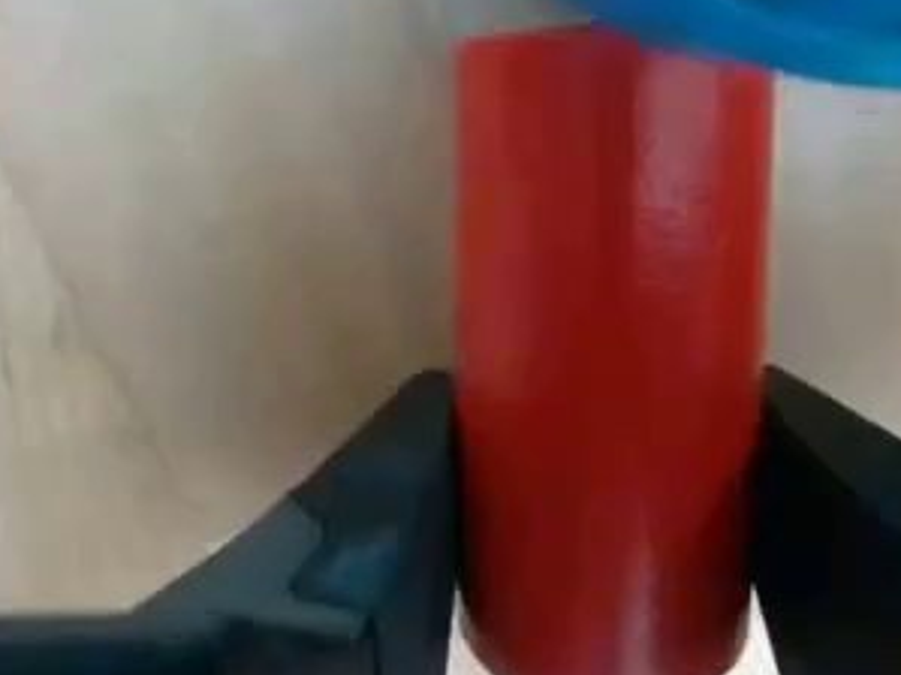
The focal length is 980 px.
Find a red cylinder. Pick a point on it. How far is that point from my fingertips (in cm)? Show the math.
Where the fingertips would meet: pixel (585, 427), depth ~ 10.9 cm
Red cylinder: pixel (619, 131), depth ~ 8.0 cm
Forward = object depth - fingertip depth = 8.0 - 10.9 = -2.9 cm
Right of the fingertips ~ 0.0 cm
Down from the fingertips ~ -2.9 cm
Distance = sqrt(forward**2 + right**2 + down**2) = sqrt((-2.9)**2 + 0.0**2 + (-2.9)**2) = 4.1 cm
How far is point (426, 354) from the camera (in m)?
0.108
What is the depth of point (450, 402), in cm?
9.5
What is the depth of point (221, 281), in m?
0.104
